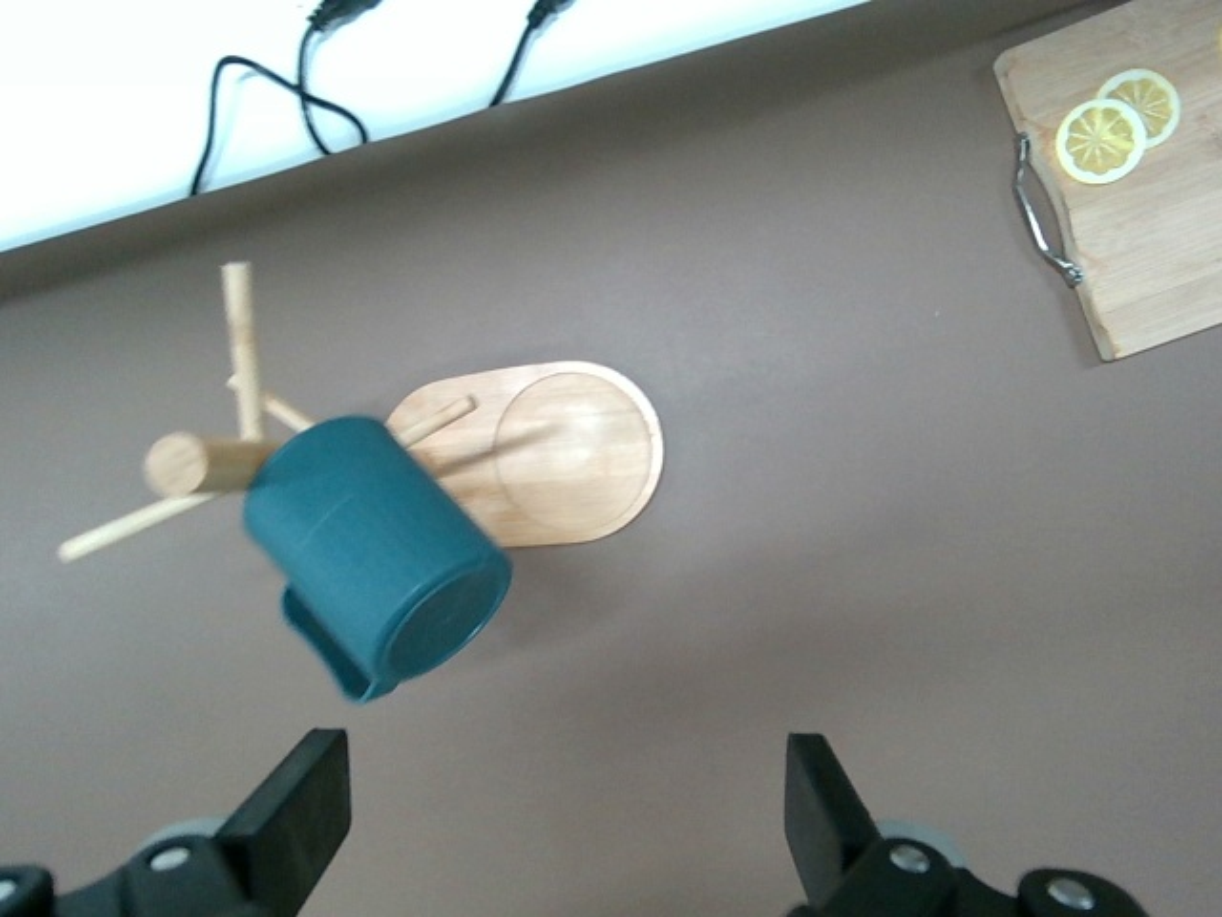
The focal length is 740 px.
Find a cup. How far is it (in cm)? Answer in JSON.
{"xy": [373, 545], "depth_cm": 30.9}
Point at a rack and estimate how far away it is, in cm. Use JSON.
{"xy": [556, 449], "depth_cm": 55.7}
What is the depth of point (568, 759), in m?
0.568
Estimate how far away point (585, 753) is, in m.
0.567
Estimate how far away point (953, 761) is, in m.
0.549
